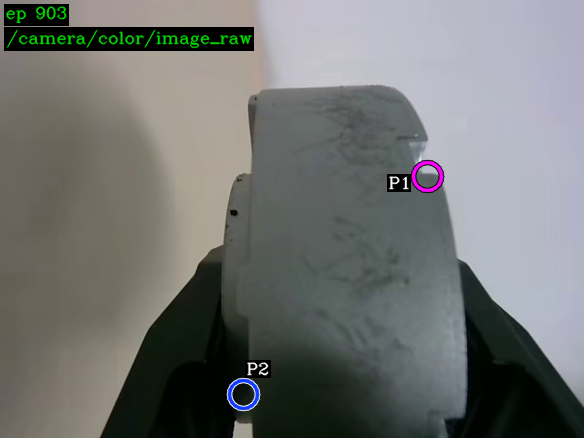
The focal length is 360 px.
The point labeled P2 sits 6.3 centimeters from the camera.
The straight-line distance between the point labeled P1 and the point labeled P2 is 5.1 centimeters.
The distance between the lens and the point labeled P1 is 6.5 centimeters.
